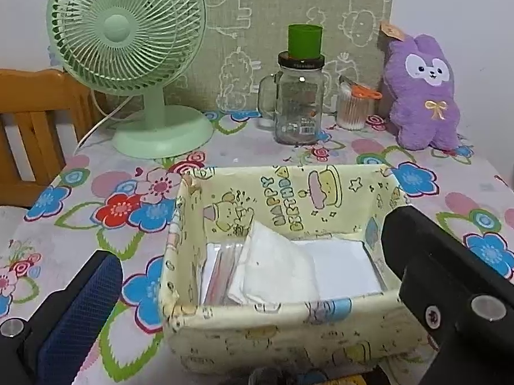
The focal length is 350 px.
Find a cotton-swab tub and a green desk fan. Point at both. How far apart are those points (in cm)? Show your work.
Cotton-swab tub: pixel (353, 109), depth ≈ 59.4 cm
Green desk fan: pixel (128, 40), depth ≈ 38.3 cm
Difference in the image plane ≈ 32.2 cm
Depth difference = 59.4 - 38.3 = 21.1 cm
Distance = √(difference in the image plane² + depth difference²) = √(32.2² + 21.1²) = 38.5 cm
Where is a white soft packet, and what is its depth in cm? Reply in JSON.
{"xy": [278, 262], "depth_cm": 27.9}
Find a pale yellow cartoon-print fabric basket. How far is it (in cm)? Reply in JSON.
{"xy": [278, 331], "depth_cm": 19.4}
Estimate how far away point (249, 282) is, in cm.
25.3
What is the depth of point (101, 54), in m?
0.390
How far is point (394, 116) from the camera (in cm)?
57.2
